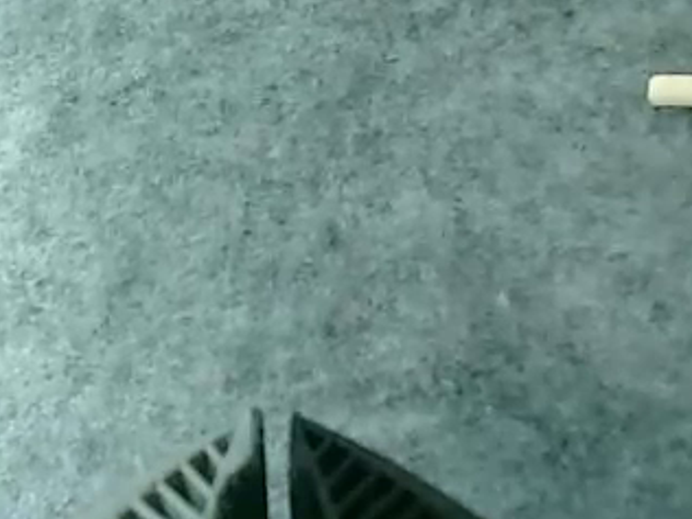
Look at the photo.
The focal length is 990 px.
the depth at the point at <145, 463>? About 18.4 cm
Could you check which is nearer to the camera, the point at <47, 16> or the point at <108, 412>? The point at <108, 412>
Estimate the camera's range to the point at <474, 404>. About 16.9 cm
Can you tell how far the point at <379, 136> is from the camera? About 19.6 cm
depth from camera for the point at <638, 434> About 15.9 cm
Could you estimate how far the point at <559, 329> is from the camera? About 17.0 cm
